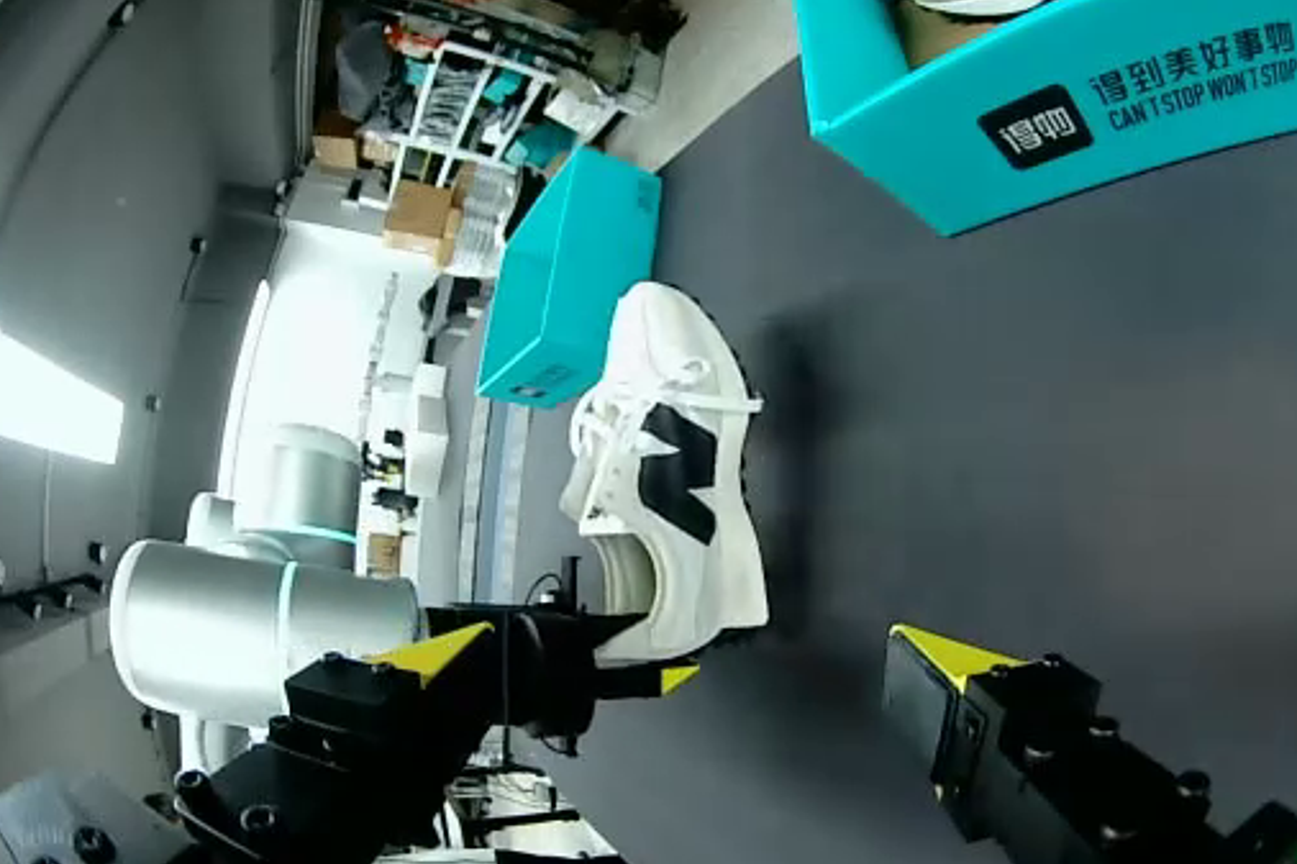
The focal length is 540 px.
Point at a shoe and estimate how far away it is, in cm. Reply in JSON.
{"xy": [654, 493], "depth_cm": 35.6}
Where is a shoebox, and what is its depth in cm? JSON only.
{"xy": [1026, 83], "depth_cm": 18.2}
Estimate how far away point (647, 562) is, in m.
0.363
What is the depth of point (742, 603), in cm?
37.3
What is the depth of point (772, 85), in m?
0.541
